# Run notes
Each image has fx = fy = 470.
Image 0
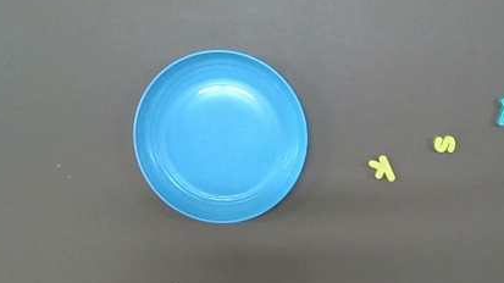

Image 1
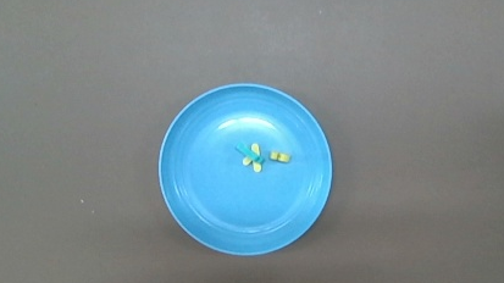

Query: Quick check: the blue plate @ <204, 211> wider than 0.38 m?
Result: No
